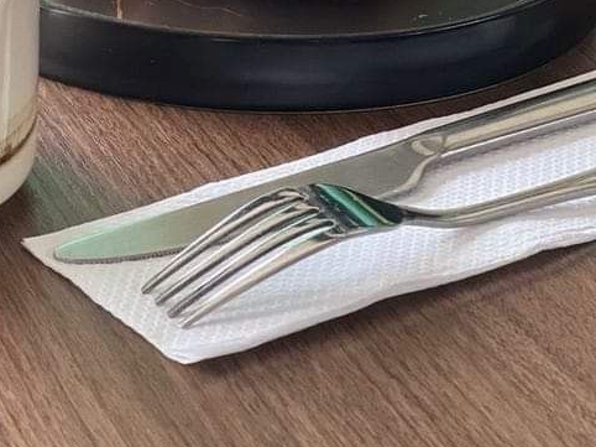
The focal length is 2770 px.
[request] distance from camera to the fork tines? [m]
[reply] ~0.692 m
